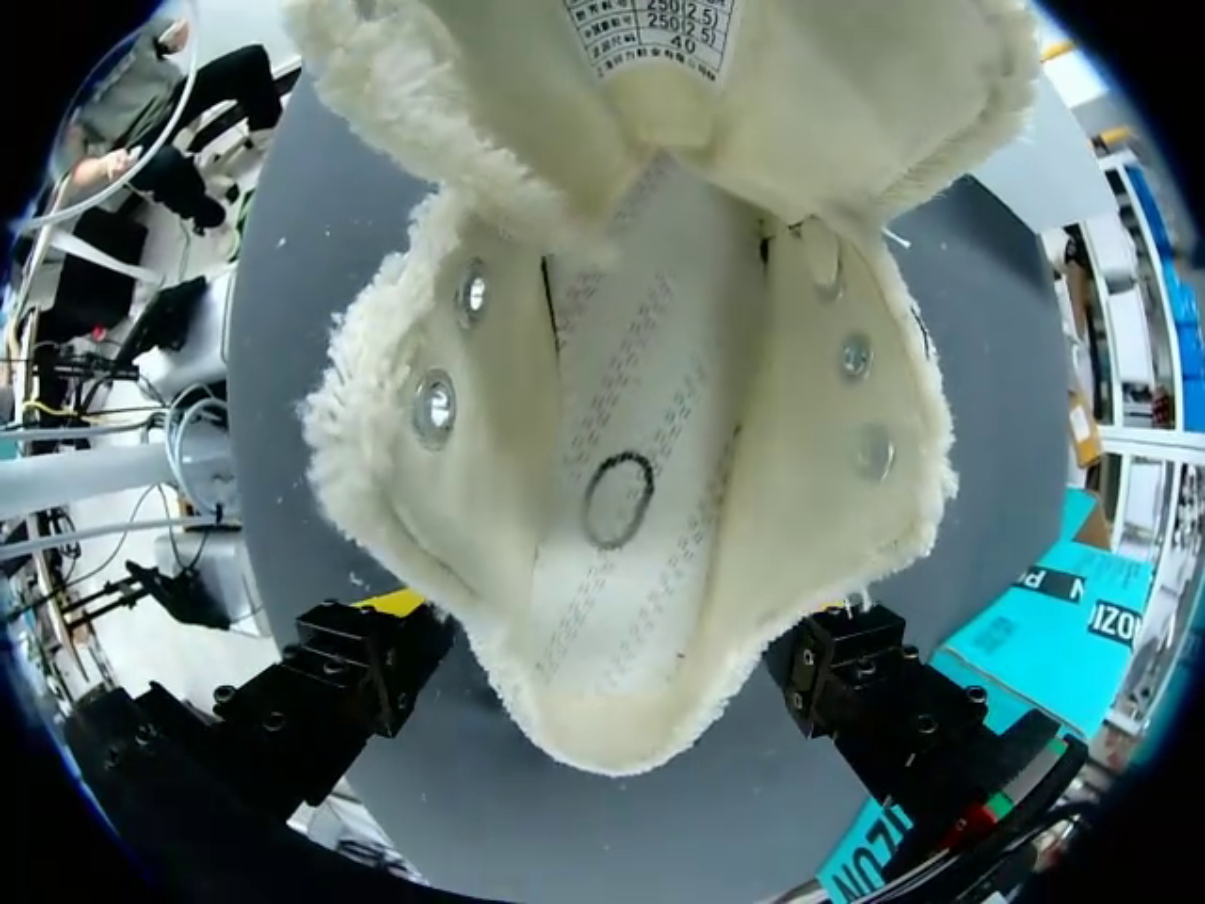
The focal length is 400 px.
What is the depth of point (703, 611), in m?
0.13
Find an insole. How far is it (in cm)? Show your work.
Pixel: (659, 330)
Opposite edges: (562, 421), (737, 431)
Span in pixels = √((737 − 562)² + (431 − 421)²) = 175 px
True span ≈ 6.0 cm
Distance from the camera = focal length × true span ÷ span in pixels = 400 × 6.0 ÷ 175 = 13.7 cm
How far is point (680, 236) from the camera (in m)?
0.13
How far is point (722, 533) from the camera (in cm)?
12.9
